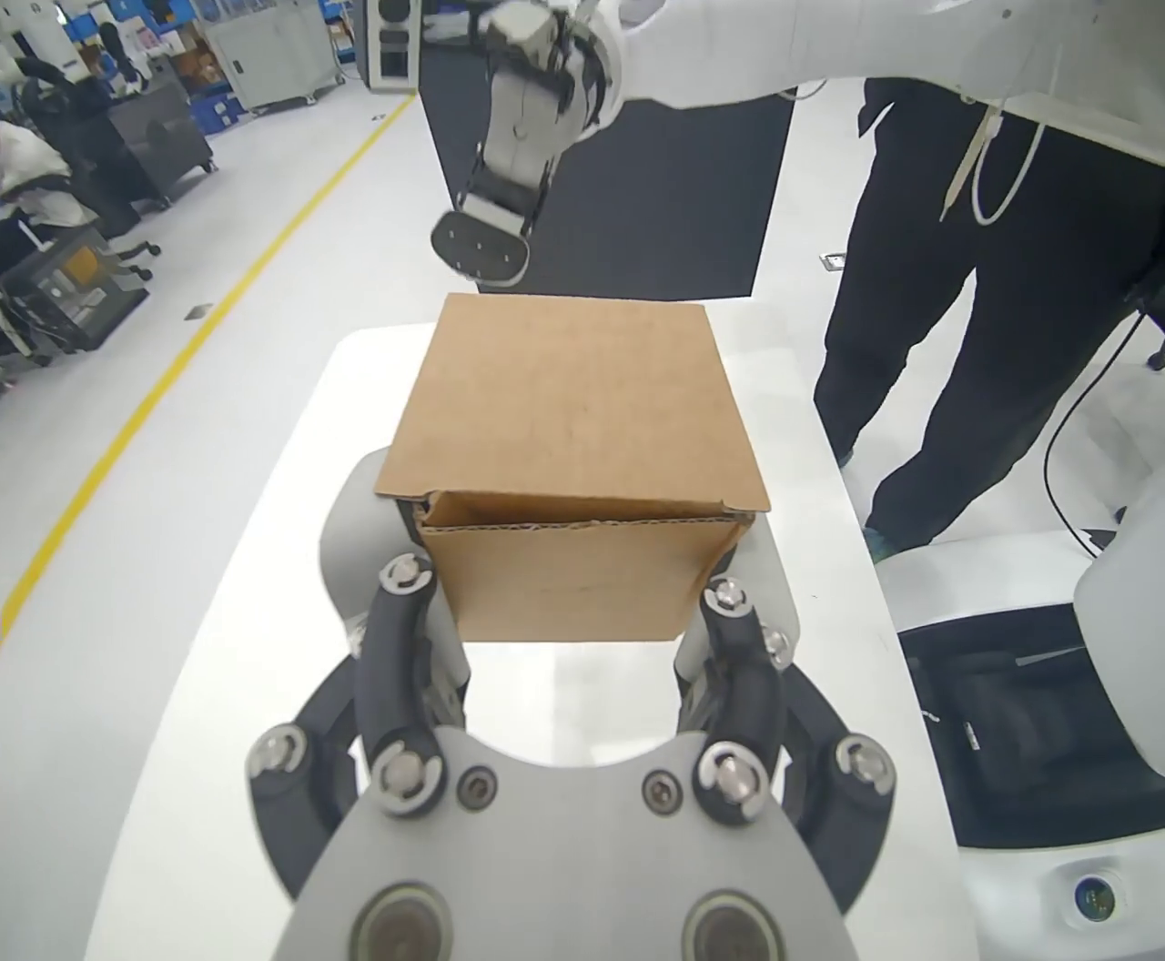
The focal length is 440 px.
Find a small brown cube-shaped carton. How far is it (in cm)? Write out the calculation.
Position in the image: (572, 459)
Opposite edges: (382, 467), (757, 467)
Apparent span = 757 − 382 = 375 px
Actual span ≈ 8.1 cm
Depth = focal length × actual span ÷ apparent span = 440 × 8.1 ÷ 375 = 9.5 cm
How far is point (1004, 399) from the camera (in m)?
0.593
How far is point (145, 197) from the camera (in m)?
2.768
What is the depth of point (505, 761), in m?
0.062
